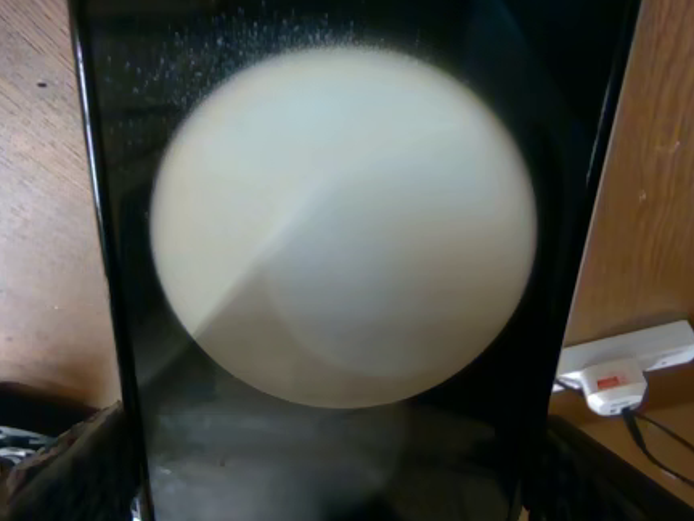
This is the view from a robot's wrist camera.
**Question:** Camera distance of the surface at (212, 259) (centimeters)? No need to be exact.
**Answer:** That's 8 cm.

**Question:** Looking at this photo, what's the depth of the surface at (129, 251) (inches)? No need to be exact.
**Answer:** Close to 3 in.

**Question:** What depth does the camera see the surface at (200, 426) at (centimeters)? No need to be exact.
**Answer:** It's about 9 cm away.

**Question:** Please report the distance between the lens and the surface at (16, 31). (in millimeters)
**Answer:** 165 mm from the camera.

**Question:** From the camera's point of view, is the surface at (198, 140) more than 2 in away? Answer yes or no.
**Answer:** yes

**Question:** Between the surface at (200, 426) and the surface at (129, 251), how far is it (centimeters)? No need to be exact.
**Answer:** About 3 cm, straight-line.

